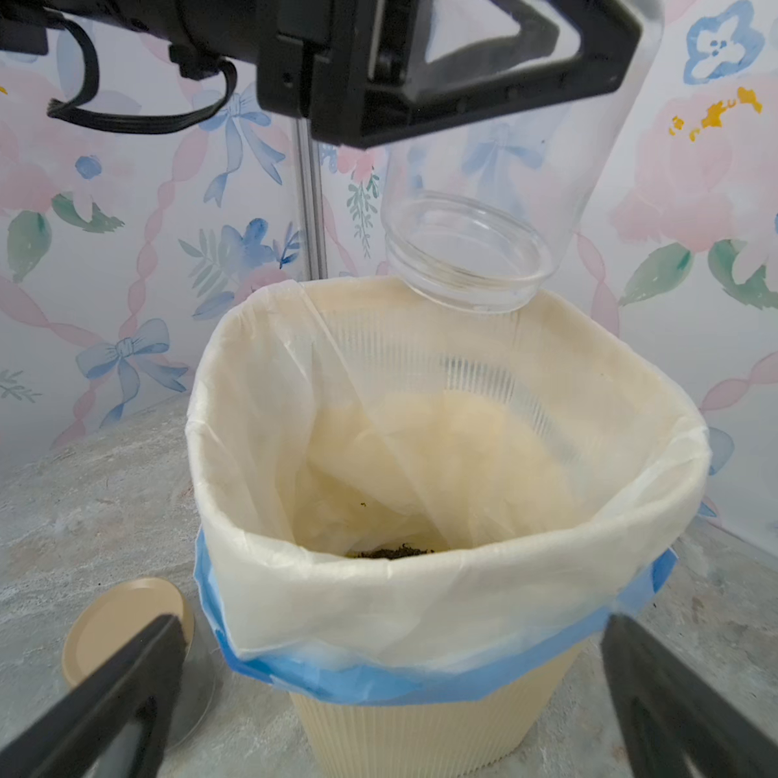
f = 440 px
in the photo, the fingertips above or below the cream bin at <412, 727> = above
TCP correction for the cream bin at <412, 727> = right by 0.006 metres; down by 0.187 metres
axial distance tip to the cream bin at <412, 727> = 0.081 metres
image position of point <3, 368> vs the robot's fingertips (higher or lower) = higher
